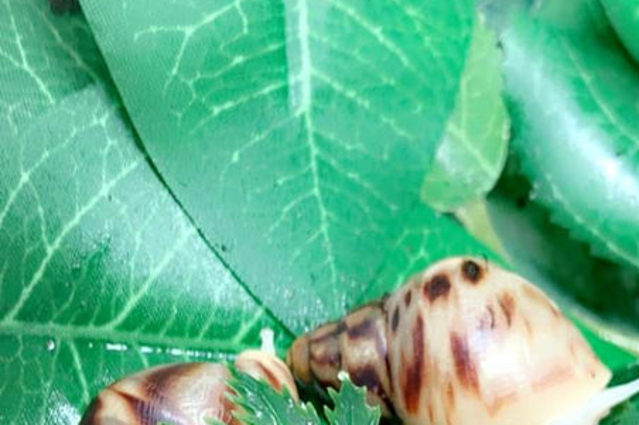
How far into the scene is the brown striped shell at [472, 372], counting from the camera in millimeters? Roughly is fine. Don't use digits.
two hundred seventy-three millimetres

the spot at pixel [300, 24] further than 150 millimetres from cam
True or false?
true

Work out how far the spot at pixel [266, 194] is from the camera's viewpoint. Give it in millimeters. Roughly is fine. Don't use digits.
two hundred seventy-five millimetres

What depth would a depth sensor at the camera report for the spot at pixel [262, 209] in millimeters? Roughly is fine. Don't use digits.
two hundred seventy-six millimetres

Depth estimate for the spot at pixel [115, 95], please. Give it in millimeters. Roughly is fine. Don't use digits.
two hundred seventy-two millimetres

how far the spot at pixel [115, 95] from the brown striped shell at [472, 372]
Give it in millimeters. Roughly is fine. Don't use digits.
seventy-two millimetres

What is the Euclidean distance between the spot at pixel [266, 194] and the spot at pixel [300, 24] in millimeters? Roughly is fine. Don't use digits.
twenty-seven millimetres

